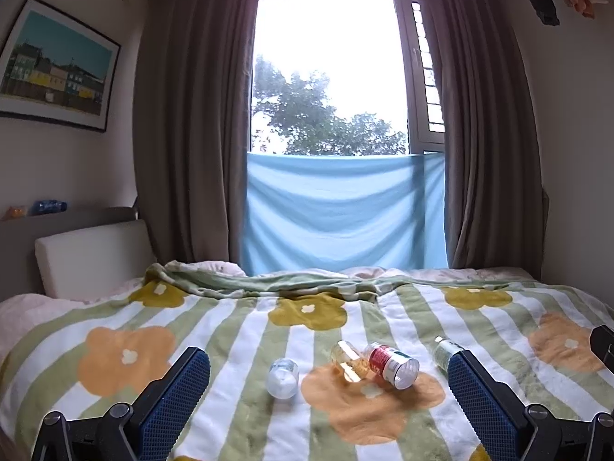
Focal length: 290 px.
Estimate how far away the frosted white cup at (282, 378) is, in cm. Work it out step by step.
True span: about 5.7 cm
Edge pixels: (266, 380), (297, 378)
Span in pixels = sqrt((297 - 266)^2 + (380 - 378)^2) = 31 px
Distance = focal length * true span / span in pixels = 290 * 5.7 / 31 = 53.3 cm
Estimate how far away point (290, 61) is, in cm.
125.1
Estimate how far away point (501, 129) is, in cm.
112.9
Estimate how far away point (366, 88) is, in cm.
131.0
